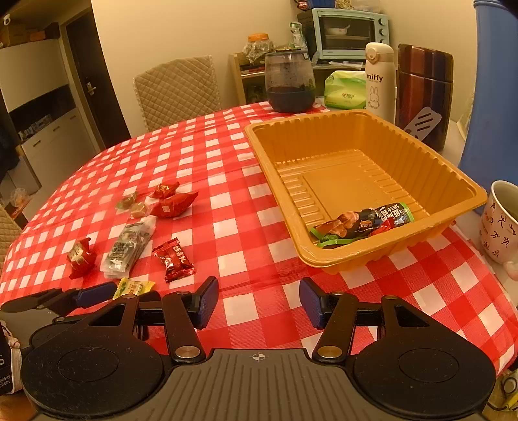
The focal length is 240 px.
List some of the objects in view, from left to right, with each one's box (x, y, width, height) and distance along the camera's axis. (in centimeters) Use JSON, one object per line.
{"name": "red candy wrapper", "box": [67, 238, 29, 41], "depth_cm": 24.9}
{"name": "clear plastic snack packet", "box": [100, 218, 55, 61], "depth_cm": 23.8}
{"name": "yellow candy wrapper", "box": [113, 278, 42, 22], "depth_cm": 22.5}
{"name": "clear plastic snack packet", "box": [115, 191, 23, 19], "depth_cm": 34.9}
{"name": "beige quilted chair", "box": [134, 56, 87, 75], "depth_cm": 105.1}
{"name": "red candy wrapper", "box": [149, 181, 30, 18], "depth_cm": 34.2}
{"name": "red candy wrapper", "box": [150, 192, 48, 26], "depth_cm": 29.7}
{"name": "red candy wrapper", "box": [152, 238, 44, 44], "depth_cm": 23.9}
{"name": "glass jar", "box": [243, 33, 31, 32], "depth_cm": 99.9}
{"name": "orange plastic tray", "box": [245, 110, 242, 164], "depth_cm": 34.8}
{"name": "glass jar", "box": [265, 50, 50, 63], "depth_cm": 49.1}
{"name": "toaster oven", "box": [298, 8, 91, 55], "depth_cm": 90.4}
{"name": "black snack package", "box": [311, 203, 103, 44], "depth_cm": 22.4}
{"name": "green tissue pack", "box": [324, 70, 42, 39], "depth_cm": 52.3}
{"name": "white miffy thermos", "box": [366, 42, 30, 82], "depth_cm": 37.3}
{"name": "red candy wrapper", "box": [369, 217, 26, 20], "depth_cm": 21.7}
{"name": "dark brown thermos", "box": [395, 44, 59, 107], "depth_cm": 28.3}

